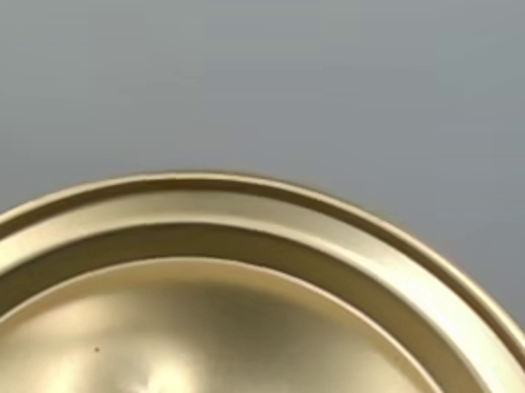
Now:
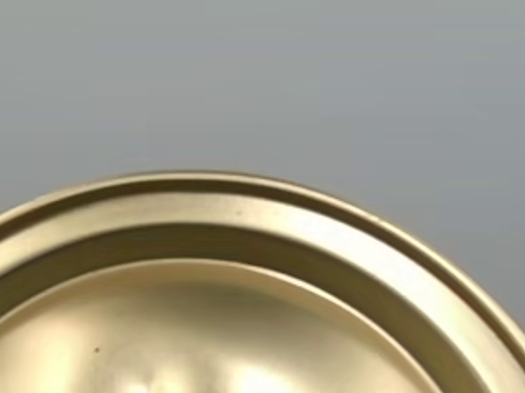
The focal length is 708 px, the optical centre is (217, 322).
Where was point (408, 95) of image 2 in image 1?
out of view
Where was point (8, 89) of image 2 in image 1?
out of view
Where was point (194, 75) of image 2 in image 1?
out of view
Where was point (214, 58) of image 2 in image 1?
out of view
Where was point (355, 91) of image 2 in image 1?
out of view
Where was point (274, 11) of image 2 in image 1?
out of view
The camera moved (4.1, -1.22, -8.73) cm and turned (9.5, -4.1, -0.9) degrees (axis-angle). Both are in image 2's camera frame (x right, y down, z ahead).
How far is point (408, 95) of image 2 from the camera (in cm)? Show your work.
In image 1: out of view, so can't triangulate
Estimated depth: about 40.2 cm
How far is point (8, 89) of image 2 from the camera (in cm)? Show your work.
In image 1: out of view, so can't triangulate
Estimated depth: about 37.7 cm
